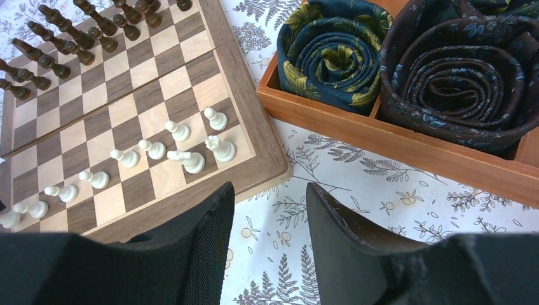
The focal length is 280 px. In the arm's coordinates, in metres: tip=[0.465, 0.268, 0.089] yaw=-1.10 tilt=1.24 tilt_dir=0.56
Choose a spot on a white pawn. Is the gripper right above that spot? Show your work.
White pawn: pixel (218, 119)
Going straight down, the gripper lands at: (297, 212)
Gap right in the picture ≈ -0.058 m
Gap up in the picture ≈ 0.076 m
Picture right, in the arm's axes = (cos(yaw), sin(yaw)) = (cos(-1.10), sin(-1.10)) = (0.454, -0.891)
Picture up, in the arm's axes = (-sin(yaw), cos(yaw)) = (0.891, 0.454)
Move = gap right · picture right + gap up · picture up = -0.058 · (0.454, -0.891) + 0.076 · (0.891, 0.454) = (0.041, 0.086) m
Goal = tip + move = (0.465, 0.268) + (0.041, 0.086) = (0.506, 0.354) m
Distance to move = √(0.041² + 0.086²) = 0.095 m
Lined up (within 0.02 m)? 0.095 ≥ 0.02, so no
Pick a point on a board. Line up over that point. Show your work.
Board: pixel (152, 190)
Going straight down, the gripper lands at: (297, 212)
Gap right in the picture ≈ -0.122 m
Gap up in the picture ≈ 0.019 m
Picture right, in the arm's axes = (cos(yaw), sin(yaw)) = (cos(-1.10), sin(-1.10)) = (0.454, -0.891)
Picture up, in the arm's axes = (-sin(yaw), cos(yaw)) = (0.891, 0.454)
Move = gap right · picture right + gap up · picture up = -0.122 · (0.454, -0.891) + 0.019 · (0.891, 0.454) = (-0.038, 0.117) m
Goal = tip + move = (0.465, 0.268) + (-0.038, 0.117) = (0.427, 0.385) m
Distance to move = √((-0.038)² + 0.117²) = 0.123 m
Lined up to begin with (within 0.02 m)? 0.123 ≥ 0.02, so no
